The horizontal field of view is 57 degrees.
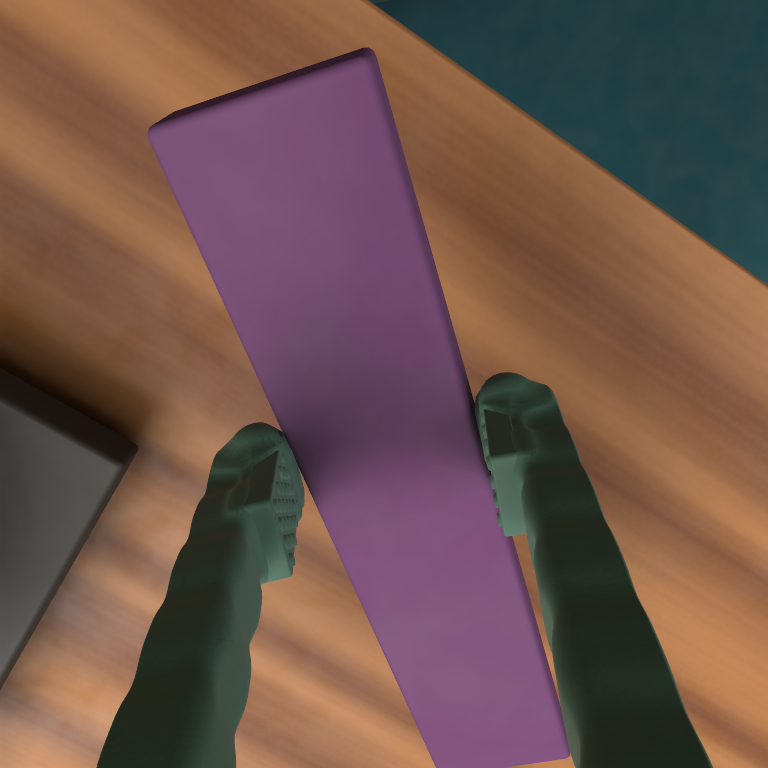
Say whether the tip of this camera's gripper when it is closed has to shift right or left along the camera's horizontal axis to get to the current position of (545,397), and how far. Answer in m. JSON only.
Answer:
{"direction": "right", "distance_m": 0.035}

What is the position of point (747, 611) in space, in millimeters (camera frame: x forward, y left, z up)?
(288, -149, -93)

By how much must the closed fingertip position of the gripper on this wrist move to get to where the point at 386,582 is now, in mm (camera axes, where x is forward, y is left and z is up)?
(18, 0, -38)

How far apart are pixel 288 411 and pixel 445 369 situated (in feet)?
0.124

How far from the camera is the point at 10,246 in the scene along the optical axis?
0.245 m

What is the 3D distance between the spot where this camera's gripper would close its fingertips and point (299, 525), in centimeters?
11.8

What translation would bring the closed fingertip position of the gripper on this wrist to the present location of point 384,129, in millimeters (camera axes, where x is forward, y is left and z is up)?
(-42, 1, 63)

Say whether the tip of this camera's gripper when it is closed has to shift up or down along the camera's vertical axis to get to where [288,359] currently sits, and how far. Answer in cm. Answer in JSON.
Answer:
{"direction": "up", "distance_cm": 2.1}

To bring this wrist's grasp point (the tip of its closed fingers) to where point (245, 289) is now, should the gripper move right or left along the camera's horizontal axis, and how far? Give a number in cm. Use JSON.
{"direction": "left", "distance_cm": 3.0}

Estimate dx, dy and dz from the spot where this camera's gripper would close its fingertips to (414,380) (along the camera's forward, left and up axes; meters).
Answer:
(-0.015, -0.006, 0.017)

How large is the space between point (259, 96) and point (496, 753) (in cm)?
20.9

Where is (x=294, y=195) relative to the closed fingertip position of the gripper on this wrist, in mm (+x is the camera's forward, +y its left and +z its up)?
(-36, 18, 53)

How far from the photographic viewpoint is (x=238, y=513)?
137 mm

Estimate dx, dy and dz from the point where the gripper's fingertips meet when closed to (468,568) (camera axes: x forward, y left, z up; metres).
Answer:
(0.014, -0.022, -0.033)

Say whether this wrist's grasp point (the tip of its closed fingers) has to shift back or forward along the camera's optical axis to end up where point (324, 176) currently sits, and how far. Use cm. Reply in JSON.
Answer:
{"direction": "back", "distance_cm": 3.8}

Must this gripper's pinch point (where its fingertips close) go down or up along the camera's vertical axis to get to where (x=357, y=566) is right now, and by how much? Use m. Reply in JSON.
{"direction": "down", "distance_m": 0.033}

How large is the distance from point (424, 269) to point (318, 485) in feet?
0.204

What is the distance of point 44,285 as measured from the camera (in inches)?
9.81

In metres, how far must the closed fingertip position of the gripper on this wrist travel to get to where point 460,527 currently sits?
0.029

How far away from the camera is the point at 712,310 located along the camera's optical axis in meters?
0.249
